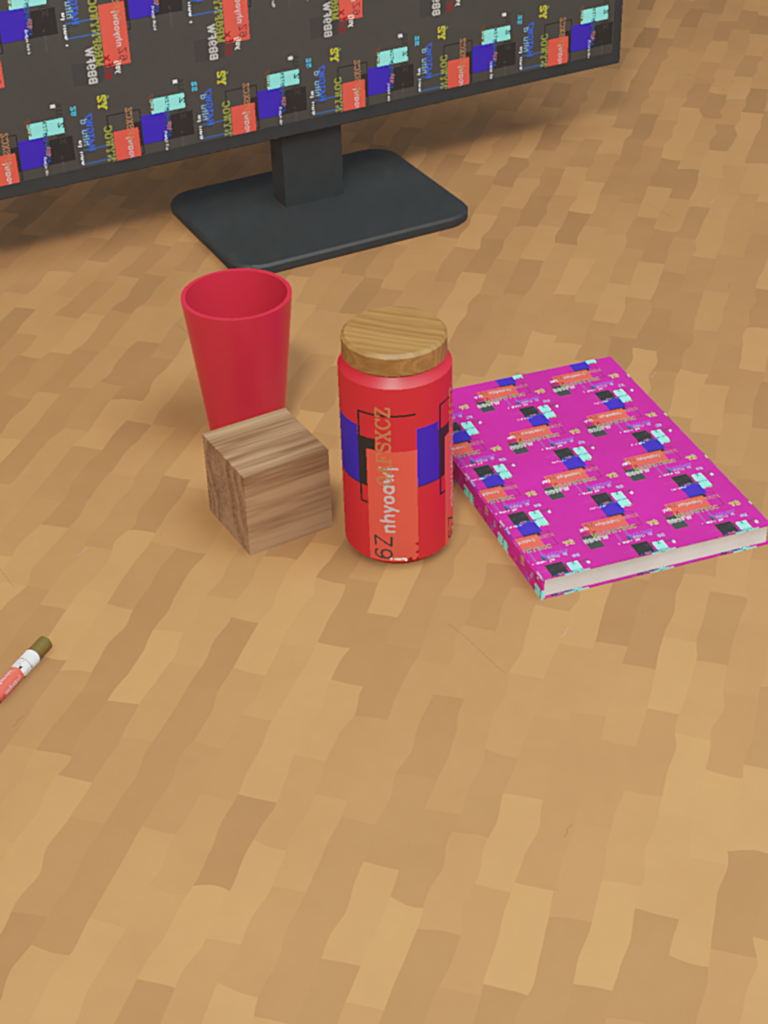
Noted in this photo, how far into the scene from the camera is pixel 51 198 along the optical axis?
1.486 meters

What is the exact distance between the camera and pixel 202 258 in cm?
138.0

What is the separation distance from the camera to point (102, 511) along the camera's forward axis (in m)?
1.083

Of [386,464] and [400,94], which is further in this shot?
[400,94]

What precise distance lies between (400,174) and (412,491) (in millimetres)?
569

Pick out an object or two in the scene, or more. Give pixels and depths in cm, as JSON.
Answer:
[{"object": "monitor", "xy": [277, 89], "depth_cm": 136.2}, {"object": "cup", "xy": [239, 346], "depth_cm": 108.6}]

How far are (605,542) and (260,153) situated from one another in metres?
0.690

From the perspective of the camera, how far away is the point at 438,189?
145.6 centimetres

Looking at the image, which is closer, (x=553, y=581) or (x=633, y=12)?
(x=553, y=581)

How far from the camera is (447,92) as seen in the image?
144.0cm

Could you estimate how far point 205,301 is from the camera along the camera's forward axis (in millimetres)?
1130

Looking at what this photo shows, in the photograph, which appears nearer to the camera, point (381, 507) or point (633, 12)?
point (381, 507)

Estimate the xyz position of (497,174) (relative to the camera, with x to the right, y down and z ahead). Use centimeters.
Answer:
(10.1, -30.1, 150.4)

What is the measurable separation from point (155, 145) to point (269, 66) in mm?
112

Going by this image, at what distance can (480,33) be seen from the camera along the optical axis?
142.5 cm

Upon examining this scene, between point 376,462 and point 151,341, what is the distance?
0.347 meters

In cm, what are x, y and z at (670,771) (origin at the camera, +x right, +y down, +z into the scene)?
(14.9, 13.5, 87.4)

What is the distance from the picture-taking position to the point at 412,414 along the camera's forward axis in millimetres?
963
